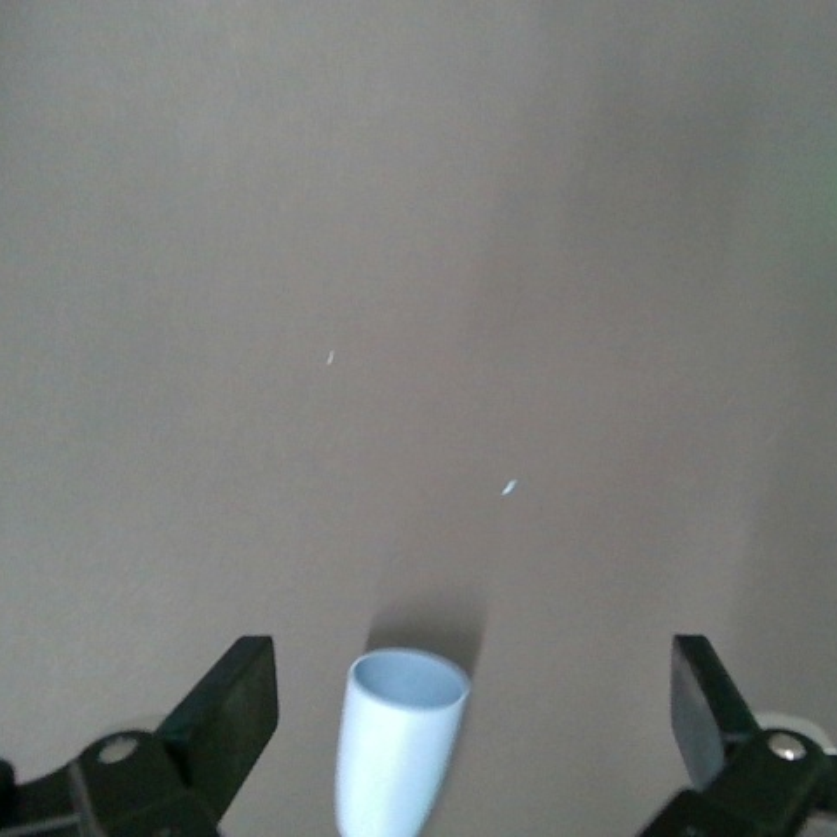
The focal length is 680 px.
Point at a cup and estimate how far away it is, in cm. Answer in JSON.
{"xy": [405, 693], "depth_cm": 45.6}
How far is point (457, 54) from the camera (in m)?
0.477
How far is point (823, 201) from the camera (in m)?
0.557
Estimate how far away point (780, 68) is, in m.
0.544
